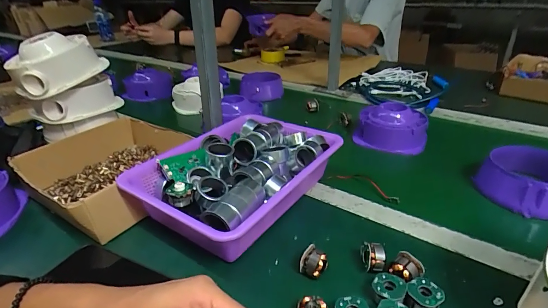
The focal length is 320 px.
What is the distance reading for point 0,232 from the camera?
0.417m

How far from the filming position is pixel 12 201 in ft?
1.467

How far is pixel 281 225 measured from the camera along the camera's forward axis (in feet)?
1.419

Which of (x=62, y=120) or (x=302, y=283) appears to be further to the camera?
(x=62, y=120)

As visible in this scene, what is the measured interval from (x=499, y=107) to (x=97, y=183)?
85.8 centimetres

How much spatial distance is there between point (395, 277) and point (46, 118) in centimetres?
54.9

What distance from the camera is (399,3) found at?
1089mm

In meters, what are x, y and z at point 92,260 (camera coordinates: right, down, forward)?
(-0.213, 0.125, 0.380)

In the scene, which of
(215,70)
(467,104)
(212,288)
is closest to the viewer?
(212,288)

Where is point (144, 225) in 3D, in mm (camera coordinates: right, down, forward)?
(-172, 95, 427)

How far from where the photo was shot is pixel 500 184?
1.541ft

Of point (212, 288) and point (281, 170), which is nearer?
point (212, 288)

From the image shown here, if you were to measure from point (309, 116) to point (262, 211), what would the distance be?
470mm

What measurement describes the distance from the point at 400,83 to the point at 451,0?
1961mm

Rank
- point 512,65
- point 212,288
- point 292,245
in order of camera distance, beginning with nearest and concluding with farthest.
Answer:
1. point 212,288
2. point 292,245
3. point 512,65

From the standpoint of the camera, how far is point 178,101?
77.8 centimetres

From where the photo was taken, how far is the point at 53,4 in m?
1.528

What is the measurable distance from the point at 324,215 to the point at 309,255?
4.17 inches

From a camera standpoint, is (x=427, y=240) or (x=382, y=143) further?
(x=382, y=143)

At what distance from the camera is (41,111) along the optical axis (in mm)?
504

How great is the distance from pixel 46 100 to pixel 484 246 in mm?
635

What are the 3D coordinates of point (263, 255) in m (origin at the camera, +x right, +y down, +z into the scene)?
(-0.012, 0.122, 0.386)

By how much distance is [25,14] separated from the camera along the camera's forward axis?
1497mm
